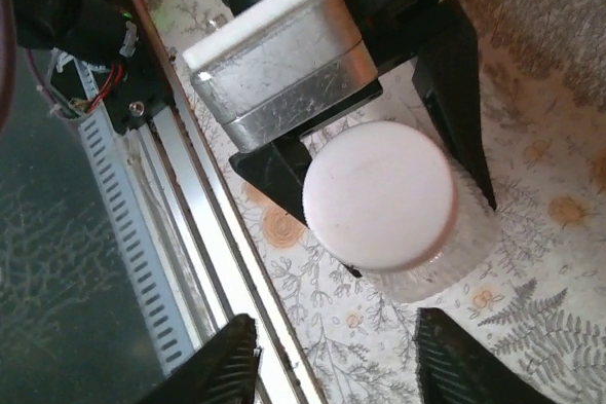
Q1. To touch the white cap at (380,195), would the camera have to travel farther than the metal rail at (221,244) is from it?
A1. no

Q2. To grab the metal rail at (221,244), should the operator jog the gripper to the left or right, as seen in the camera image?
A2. left

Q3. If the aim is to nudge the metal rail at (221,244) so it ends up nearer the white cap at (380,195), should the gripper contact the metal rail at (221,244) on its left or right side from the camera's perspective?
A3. left

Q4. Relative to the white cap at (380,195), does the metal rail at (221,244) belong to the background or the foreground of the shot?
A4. the background

